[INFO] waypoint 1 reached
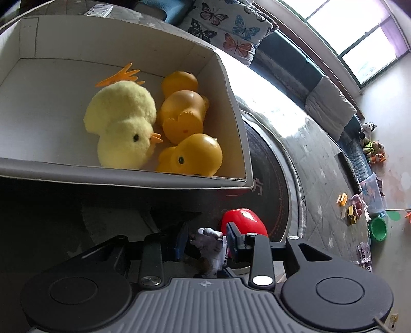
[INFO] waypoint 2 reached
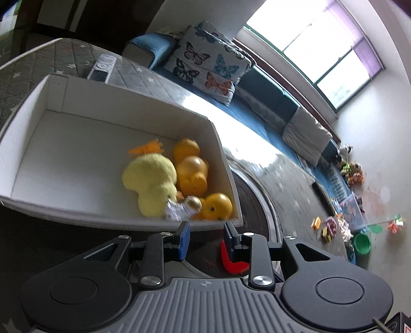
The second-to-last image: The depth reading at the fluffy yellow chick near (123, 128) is 12.2 centimeters.
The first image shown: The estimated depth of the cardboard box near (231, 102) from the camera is 17.0 centimeters.
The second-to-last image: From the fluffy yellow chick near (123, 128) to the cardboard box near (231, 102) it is 10.2 centimeters.
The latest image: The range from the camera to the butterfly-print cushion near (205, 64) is 129.7 centimeters.
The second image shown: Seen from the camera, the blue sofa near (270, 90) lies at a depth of 166.4 centimeters.
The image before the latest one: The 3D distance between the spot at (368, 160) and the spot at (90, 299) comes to 252.2 centimeters.
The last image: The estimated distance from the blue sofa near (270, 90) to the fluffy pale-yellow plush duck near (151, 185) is 184.3 centimeters.
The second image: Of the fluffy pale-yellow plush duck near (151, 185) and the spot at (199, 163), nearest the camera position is the fluffy pale-yellow plush duck near (151, 185).
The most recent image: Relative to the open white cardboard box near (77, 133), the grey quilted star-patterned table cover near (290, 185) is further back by 31.7 centimeters.
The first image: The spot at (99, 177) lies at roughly 8.4 centimeters from the camera.
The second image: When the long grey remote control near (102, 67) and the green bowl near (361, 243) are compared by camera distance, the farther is the green bowl.
